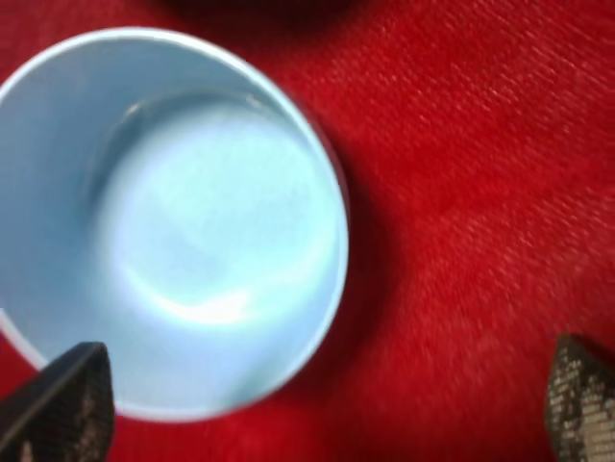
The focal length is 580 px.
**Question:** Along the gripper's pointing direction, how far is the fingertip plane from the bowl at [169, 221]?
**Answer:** 10.1 cm

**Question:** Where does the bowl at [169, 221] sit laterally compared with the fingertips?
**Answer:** left 5.0 cm

